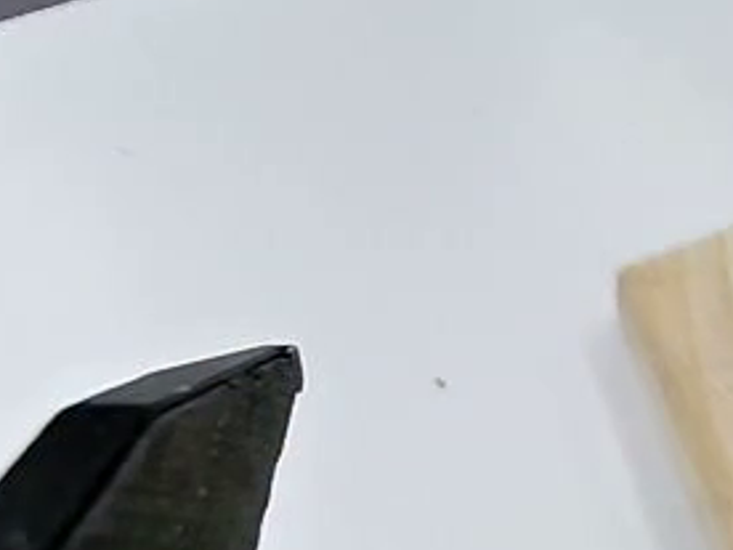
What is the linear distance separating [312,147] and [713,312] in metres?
0.16

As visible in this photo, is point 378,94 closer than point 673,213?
No

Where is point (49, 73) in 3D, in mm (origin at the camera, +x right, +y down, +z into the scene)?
(-120, -78, 364)

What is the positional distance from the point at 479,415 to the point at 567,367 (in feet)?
0.08

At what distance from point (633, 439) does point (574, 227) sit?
0.08 meters

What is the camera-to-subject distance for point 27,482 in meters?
0.07

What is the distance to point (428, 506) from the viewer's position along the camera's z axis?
18.2cm

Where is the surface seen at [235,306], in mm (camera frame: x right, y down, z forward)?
(-36, 10, 246)

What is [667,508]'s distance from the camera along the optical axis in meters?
0.16

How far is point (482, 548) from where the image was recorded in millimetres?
170

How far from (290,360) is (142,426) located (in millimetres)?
29

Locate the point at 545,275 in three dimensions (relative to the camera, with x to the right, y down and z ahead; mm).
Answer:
(49, 0, 220)

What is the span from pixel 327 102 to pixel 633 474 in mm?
187

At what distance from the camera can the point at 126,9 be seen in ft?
1.27

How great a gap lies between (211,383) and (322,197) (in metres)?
0.19

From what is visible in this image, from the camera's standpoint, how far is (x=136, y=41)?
1.207 ft

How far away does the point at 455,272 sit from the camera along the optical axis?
0.23 meters

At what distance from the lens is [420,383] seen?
0.21 m

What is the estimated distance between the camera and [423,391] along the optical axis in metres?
0.20
